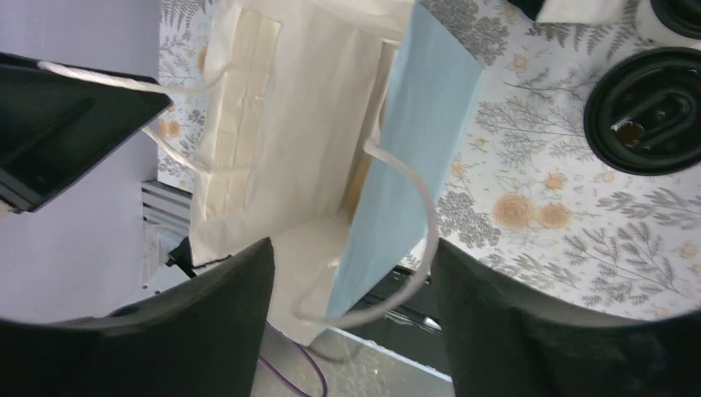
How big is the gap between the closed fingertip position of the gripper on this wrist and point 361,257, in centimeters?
9.7

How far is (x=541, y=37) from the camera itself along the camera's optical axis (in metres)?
0.370

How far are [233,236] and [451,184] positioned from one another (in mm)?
266

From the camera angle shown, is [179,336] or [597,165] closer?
[179,336]

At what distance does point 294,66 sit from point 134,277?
0.667 metres

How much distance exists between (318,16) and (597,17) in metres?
0.261

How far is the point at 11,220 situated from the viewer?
21.15 inches

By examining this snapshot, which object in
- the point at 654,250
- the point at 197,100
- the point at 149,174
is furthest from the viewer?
the point at 149,174

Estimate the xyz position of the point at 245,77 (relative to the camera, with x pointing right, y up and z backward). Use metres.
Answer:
(-0.078, 0.090, -0.255)

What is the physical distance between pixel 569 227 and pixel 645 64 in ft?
0.630

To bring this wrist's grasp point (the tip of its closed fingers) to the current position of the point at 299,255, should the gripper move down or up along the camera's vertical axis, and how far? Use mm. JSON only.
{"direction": "down", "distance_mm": 31}

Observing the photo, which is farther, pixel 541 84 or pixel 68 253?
pixel 68 253

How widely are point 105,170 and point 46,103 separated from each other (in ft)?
1.830

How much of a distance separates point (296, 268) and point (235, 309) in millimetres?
209

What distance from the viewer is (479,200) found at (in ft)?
1.399

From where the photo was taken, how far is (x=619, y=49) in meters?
0.344

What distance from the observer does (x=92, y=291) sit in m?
0.675

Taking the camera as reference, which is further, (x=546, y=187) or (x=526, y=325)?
(x=546, y=187)

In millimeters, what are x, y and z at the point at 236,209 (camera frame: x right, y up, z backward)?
(-97, -6, -297)

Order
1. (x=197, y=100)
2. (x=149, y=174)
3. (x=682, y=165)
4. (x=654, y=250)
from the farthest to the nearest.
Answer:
(x=149, y=174) > (x=197, y=100) > (x=654, y=250) > (x=682, y=165)

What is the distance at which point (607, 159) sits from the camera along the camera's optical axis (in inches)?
10.57

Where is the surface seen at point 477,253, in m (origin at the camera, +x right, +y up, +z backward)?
(0.152, -0.062, -0.438)

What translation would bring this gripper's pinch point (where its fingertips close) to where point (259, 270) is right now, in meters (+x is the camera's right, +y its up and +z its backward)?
(-0.032, -0.006, 0.023)

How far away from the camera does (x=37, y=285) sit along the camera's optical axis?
0.591 metres

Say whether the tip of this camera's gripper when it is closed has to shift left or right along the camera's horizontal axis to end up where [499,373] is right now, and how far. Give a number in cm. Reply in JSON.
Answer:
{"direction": "right", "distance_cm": 3.3}

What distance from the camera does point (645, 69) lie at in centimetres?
24.5

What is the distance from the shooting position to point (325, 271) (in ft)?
1.017
